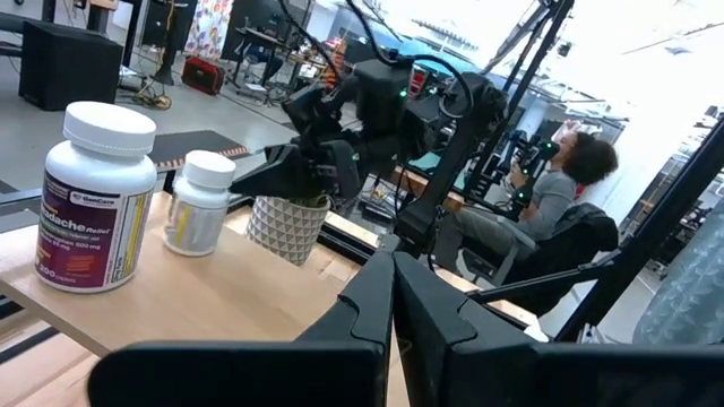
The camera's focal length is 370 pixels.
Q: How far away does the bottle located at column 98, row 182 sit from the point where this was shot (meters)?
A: 0.236 meters or so.
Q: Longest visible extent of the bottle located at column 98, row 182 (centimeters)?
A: around 13.5 centimeters
